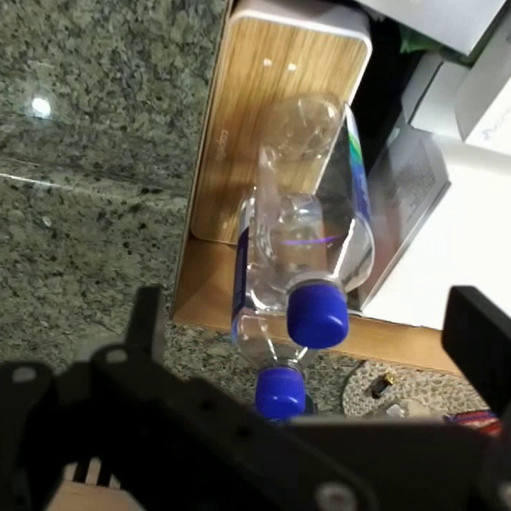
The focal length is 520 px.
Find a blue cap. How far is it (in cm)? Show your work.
Pixel: (316, 309)
Opposite edges: (317, 282), (317, 348)
Apparent size = 348 − 282 = 66 px
Real size ≈ 3.3 cm
Distance = focal length × real size ÷ apparent size = 520 × 3.3 ÷ 66 = 26.0 cm
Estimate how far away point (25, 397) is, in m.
0.101
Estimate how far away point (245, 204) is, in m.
0.424
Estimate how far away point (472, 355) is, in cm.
14.5
